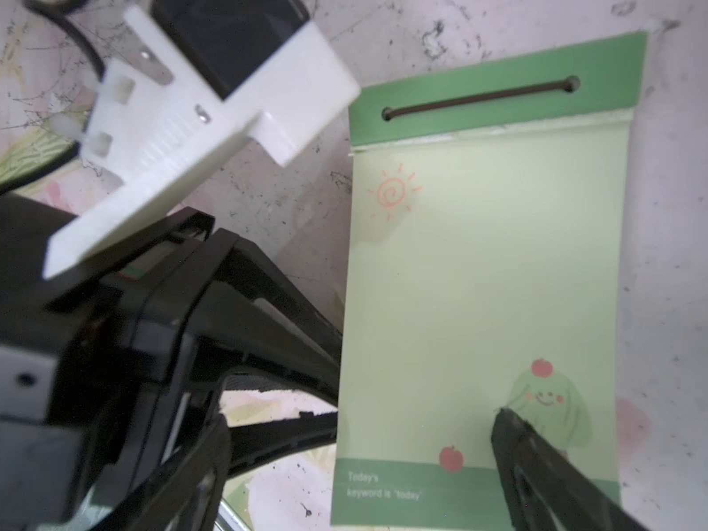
The camera sees the point at (389, 368) at a depth of 0.109 metres.
In the real scene, the point at (344, 292) and the point at (574, 153) are separated by 0.104 metres, point to point.
The camera depth at the point at (516, 98) is 0.100 metres.
